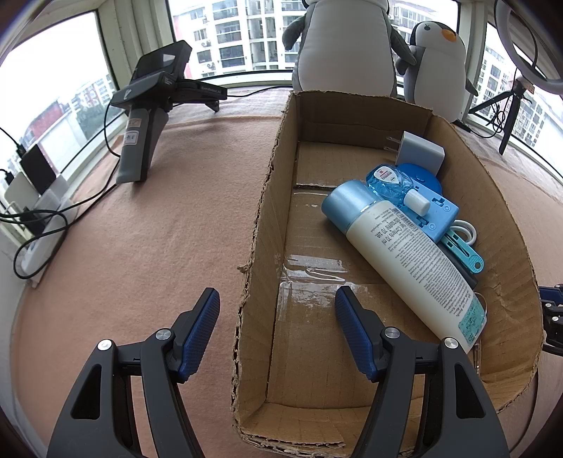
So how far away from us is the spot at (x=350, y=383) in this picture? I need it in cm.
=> 9.7 cm.
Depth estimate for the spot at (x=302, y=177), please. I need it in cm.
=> About 18.7 cm.
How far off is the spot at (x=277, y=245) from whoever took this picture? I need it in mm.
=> Roughly 129 mm from the viewpoint.
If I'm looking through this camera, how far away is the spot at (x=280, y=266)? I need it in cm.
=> 13.6 cm.
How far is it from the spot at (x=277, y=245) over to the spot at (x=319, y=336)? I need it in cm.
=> About 6.0 cm.
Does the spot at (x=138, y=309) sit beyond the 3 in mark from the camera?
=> Yes
